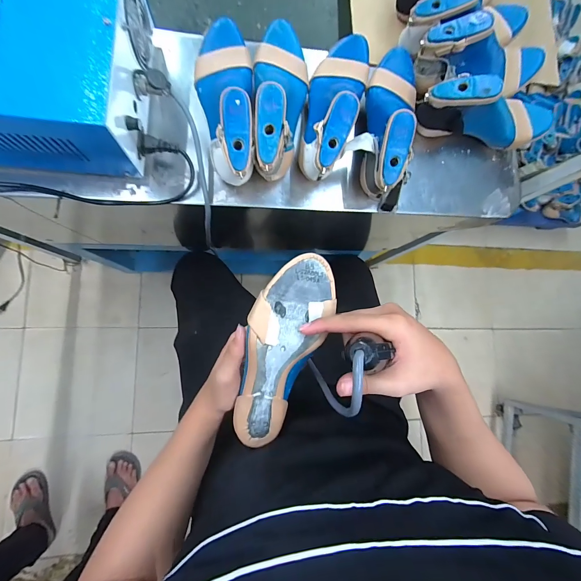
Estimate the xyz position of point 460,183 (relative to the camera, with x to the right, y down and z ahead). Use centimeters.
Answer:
(32.0, -20.1, 53.8)

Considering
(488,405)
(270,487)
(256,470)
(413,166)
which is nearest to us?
(270,487)

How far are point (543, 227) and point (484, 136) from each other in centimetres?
134.6

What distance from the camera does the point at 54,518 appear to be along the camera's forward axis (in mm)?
1053

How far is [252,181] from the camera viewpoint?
0.474 metres

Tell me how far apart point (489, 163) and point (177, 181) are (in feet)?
1.885

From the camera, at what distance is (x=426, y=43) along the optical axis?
0.458 metres

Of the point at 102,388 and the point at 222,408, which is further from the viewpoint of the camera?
the point at 102,388

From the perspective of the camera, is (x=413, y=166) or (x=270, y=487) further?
(x=413, y=166)

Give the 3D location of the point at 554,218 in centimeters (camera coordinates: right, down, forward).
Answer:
(125.7, -34.5, 136.2)

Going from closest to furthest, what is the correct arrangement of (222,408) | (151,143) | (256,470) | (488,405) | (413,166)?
(256,470), (222,408), (151,143), (413,166), (488,405)

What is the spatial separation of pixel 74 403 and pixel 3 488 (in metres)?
0.386

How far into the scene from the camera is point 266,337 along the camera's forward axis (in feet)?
0.948

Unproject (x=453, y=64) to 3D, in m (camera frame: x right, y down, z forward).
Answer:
(0.271, -0.377, 0.476)

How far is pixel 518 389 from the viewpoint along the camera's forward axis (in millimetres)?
1440

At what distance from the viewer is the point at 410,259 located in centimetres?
138.7

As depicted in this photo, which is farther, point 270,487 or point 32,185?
point 32,185

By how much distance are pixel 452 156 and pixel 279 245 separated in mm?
800

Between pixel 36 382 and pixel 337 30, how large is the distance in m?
1.479

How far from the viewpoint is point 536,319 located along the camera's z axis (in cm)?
139.7

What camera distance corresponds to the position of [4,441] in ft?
3.509

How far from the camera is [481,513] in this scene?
22.4 centimetres

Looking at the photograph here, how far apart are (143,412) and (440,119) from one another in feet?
4.329
